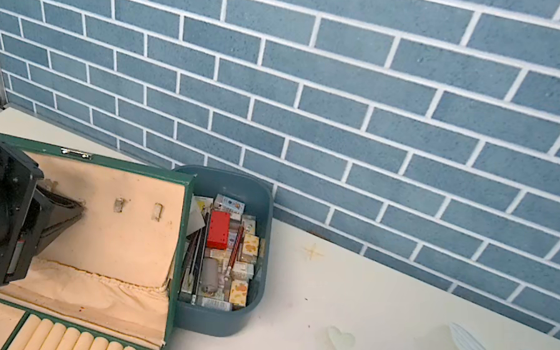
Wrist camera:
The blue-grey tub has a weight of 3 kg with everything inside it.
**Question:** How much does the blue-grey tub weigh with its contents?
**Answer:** The blue-grey tub weighs 3 kg with its contents.

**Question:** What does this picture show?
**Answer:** It shows an open green case with a cream lining beside a blue-grey tub full of small items, on a white surface against a blue brick-patterned wall.

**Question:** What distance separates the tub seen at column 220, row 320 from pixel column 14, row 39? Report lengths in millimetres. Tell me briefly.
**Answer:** Around 640 mm.

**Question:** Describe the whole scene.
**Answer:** A white surface runs along a wall with a blue brick pattern and pale lines between the bricks. On the left is an open green case with a cream lining, partly covered by a dark gripper, and next to it is a blue-grey tub packed with small boxes and other items. Part of a pale heart shape can be seen near the bottom of the picture.

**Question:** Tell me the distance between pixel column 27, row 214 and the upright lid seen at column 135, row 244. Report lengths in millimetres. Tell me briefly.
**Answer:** Just about 141 mm.

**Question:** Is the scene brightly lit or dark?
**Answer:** The scene is brightly lit, and most things are easy to make out.

